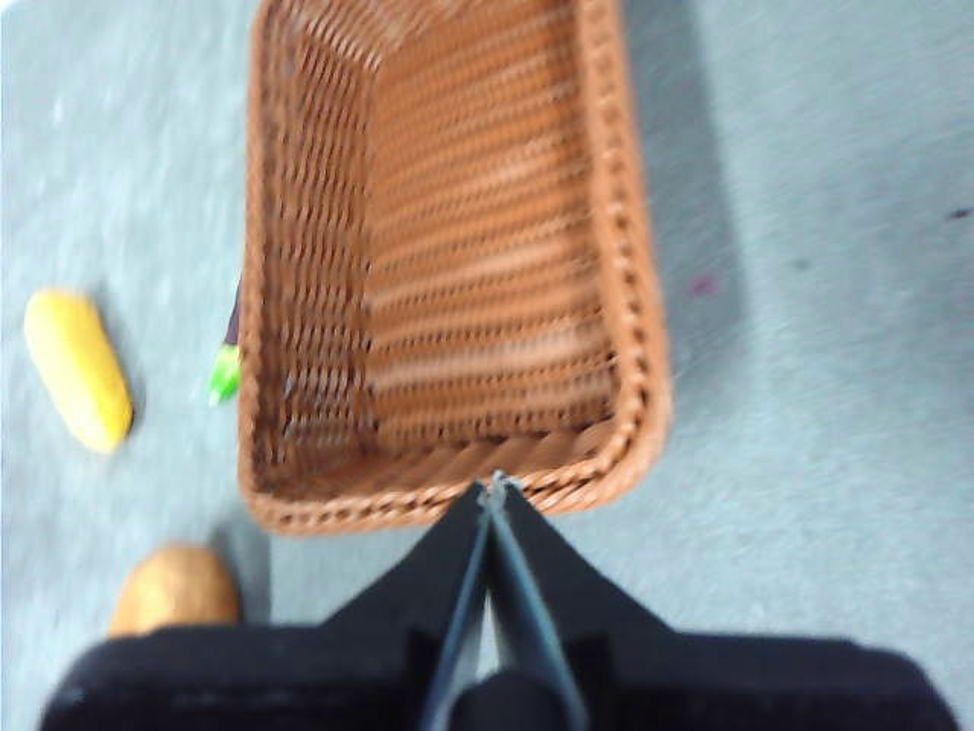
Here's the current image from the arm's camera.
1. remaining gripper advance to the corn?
11.3 inches
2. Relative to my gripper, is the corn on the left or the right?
left
